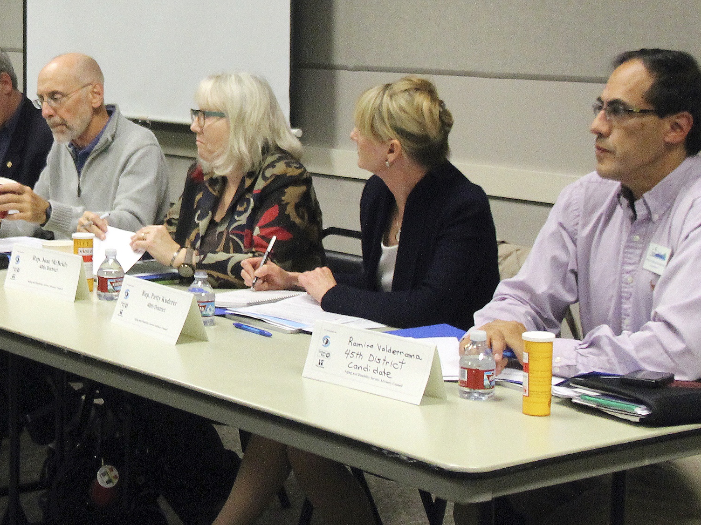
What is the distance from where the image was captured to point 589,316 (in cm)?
208

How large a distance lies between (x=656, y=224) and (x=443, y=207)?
0.56m

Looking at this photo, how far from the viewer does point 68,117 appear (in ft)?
10.7

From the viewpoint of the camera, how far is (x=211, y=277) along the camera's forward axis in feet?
8.42

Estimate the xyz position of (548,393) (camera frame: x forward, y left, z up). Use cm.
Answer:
(152, -31, -21)

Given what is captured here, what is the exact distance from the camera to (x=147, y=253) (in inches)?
116

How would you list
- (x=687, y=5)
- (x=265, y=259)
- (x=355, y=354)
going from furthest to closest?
(x=687, y=5), (x=265, y=259), (x=355, y=354)

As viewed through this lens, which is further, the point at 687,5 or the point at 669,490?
the point at 687,5

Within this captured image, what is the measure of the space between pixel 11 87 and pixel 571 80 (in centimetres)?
215

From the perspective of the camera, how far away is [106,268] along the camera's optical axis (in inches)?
91.3

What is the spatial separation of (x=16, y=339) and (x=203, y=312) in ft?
1.32

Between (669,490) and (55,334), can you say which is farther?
(55,334)

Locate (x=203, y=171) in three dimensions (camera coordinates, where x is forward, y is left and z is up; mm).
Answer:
(2870, 444, 275)

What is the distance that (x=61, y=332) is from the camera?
200 cm

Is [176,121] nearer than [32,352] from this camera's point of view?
No

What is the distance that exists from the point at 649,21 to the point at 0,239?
7.44ft

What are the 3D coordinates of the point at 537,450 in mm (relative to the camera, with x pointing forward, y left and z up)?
(1340, -261, -263)

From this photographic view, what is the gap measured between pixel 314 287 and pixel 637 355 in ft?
2.79

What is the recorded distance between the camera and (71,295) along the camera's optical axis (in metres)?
2.32

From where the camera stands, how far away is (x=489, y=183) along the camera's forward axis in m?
3.73

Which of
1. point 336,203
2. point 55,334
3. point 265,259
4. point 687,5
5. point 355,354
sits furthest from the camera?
point 336,203

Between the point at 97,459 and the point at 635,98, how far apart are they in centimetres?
154

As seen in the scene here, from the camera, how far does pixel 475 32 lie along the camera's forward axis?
3710 millimetres
